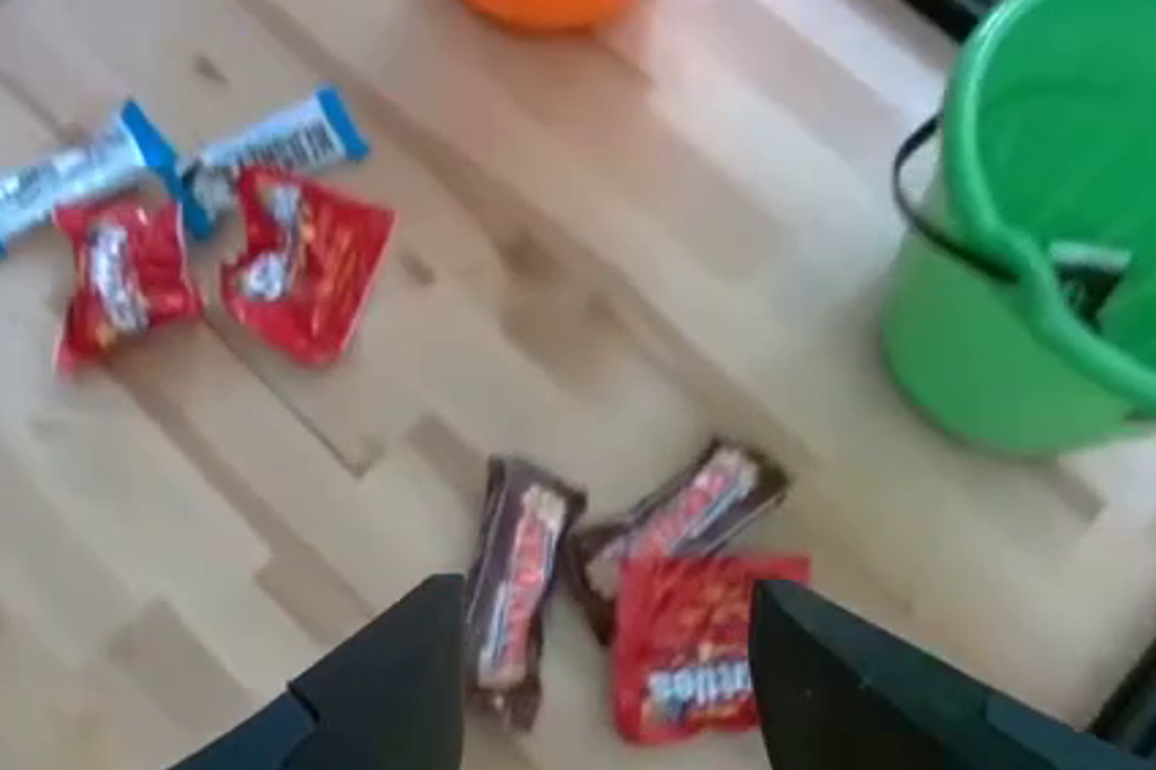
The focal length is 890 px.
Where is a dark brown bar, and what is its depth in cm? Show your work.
Pixel: (515, 586)
Edge pixels: (497, 713), (539, 469)
Apparent span = sqrt((539 - 497)^2 + (713 - 469)^2) = 248 px
Actual span: about 9.5 cm
Distance = focal length * actual span / apparent span = 890 * 9.5 / 248 = 34.1 cm
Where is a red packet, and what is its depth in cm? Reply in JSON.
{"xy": [684, 654], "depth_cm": 34.0}
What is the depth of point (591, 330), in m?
0.388
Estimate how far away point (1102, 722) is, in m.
0.348
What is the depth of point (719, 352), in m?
0.388
